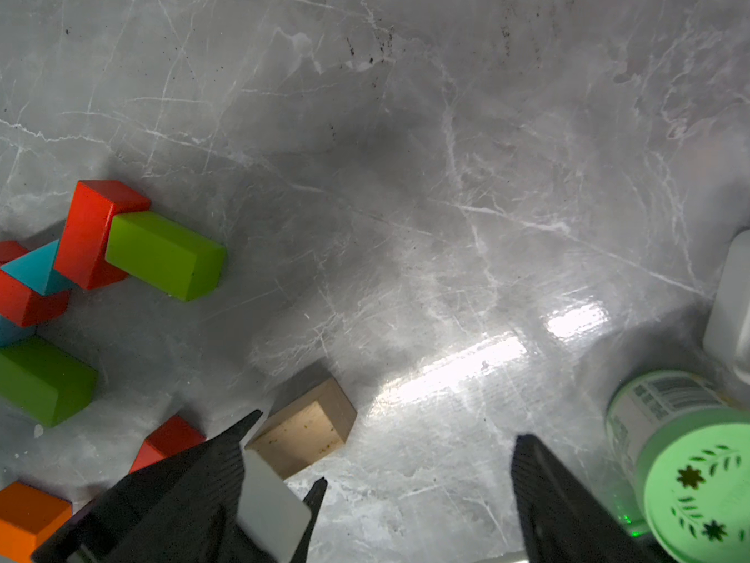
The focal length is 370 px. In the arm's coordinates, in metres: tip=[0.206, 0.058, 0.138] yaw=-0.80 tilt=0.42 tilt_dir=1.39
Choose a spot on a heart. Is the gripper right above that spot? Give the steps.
Heart: pixel (43, 270)
Going straight down, the gripper lands at: (417, 308)
Error right in the picture ≈ -0.247 m
Error up in the picture ≈ 0.014 m
Picture right, in the arm's axes = (cos(yaw), sin(yaw)) = (cos(-0.80), sin(-0.80)) = (0.697, -0.717)
Picture up, in the arm's axes = (-sin(yaw), cos(yaw)) = (0.717, 0.697)
Move = error right × picture right + error up × picture up = -0.247 × (0.697, -0.717) + 0.014 × (0.717, 0.697) = (-0.162, 0.187) m
Goal = tip + move = (0.206, 0.058) + (-0.162, 0.187) = (0.044, 0.245) m
Length of the move = √((-0.162)² + 0.187²) = 0.247 m
Lined up (within 0.02 m)? 0.247 ≥ 0.02, so no
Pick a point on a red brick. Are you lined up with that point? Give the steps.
Red brick: pixel (168, 439)
Going straight down, the gripper lands at: (417, 308)
Error right in the picture ≈ -0.166 m
Error up in the picture ≈ -0.094 m
Picture right, in the arm's axes = (cos(yaw), sin(yaw)) = (cos(-0.80), sin(-0.80)) = (0.697, -0.717)
Picture up, in the arm's axes = (-sin(yaw), cos(yaw)) = (0.717, 0.697)
Move = error right × picture right + error up × picture up = -0.166 × (0.697, -0.717) + (-0.094) × (0.717, 0.697) = (-0.183, 0.054) m
Goal = tip + move = (0.206, 0.058) + (-0.183, 0.054) = (0.023, 0.112) m
Length of the move = √((-0.183)² + 0.054²) = 0.191 m
Lined up (within 0.02 m)? 0.191 ≥ 0.02, so no
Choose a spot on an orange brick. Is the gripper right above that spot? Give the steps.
Orange brick: pixel (18, 519)
Going straight down, the gripper lands at: (417, 308)
Error right in the picture ≈ -0.306 m
Error up in the picture ≈ -0.178 m
Picture right, in the arm's axes = (cos(yaw), sin(yaw)) = (cos(-0.80), sin(-0.80)) = (0.697, -0.717)
Picture up, in the arm's axes = (-sin(yaw), cos(yaw)) = (0.717, 0.697)
Move = error right × picture right + error up × picture up = -0.306 × (0.697, -0.717) + (-0.178) × (0.717, 0.697) = (-0.341, 0.095) m
Goal = tip + move = (0.206, 0.058) + (-0.341, 0.095) = (-0.135, 0.153) m
Length of the move = √((-0.341)² + 0.095²) = 0.354 m
Lined up (within 0.02 m)? 0.354 ≥ 0.02, so no
